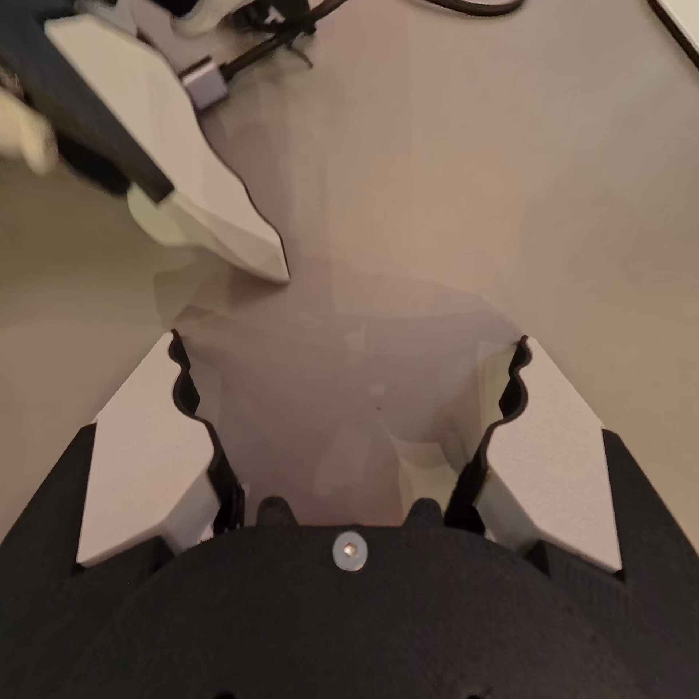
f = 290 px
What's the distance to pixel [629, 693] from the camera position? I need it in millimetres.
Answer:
37 millimetres from the camera.
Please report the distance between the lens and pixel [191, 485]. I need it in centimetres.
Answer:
Close to 6.3 centimetres.
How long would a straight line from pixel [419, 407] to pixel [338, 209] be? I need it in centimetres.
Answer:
Estimated: 10.7 centimetres.
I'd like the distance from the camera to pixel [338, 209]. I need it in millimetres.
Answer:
Close to 151 millimetres.
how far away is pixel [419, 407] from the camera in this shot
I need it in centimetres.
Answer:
Its depth is about 13.5 centimetres.
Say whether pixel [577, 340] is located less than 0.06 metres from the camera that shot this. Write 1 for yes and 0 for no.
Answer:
0
